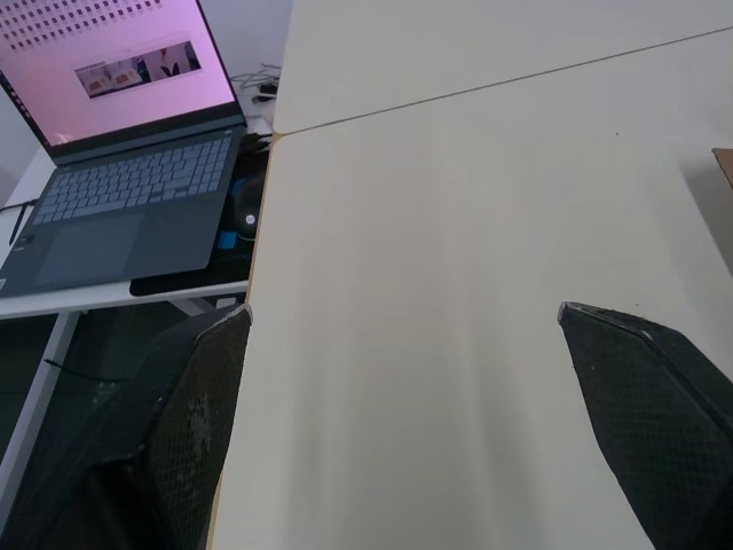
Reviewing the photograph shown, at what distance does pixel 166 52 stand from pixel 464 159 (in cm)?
48.3

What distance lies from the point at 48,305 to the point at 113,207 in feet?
0.493

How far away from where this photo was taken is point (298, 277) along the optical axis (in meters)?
0.286

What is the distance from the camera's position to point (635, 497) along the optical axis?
0.077m

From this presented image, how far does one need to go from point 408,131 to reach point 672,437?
0.290m

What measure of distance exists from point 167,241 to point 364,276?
0.371 m

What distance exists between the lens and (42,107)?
64.6 cm

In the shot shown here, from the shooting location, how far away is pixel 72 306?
54.7cm

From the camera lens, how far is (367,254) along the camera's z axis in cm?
28.0

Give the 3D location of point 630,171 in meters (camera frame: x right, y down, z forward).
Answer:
(0.149, -0.060, 0.254)

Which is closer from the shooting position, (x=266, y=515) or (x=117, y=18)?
(x=266, y=515)

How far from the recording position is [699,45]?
0.951 feet

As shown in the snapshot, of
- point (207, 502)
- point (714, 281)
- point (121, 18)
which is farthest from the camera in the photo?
point (121, 18)

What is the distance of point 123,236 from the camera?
577 millimetres

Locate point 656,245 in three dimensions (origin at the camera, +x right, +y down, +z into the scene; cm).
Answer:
(14.7, -1.6, 22.8)

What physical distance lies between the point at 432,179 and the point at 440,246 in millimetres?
55

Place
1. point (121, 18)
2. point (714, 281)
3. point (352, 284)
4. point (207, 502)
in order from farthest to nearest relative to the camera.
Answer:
point (121, 18), point (352, 284), point (714, 281), point (207, 502)

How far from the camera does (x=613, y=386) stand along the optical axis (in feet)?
0.270

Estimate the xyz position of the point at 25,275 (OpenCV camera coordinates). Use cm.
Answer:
(-45.9, -0.2, 59.6)

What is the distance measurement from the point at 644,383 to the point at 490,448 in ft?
0.469

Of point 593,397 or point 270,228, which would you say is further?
point 270,228

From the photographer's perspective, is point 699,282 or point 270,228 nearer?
point 699,282

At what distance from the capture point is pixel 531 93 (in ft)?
1.016
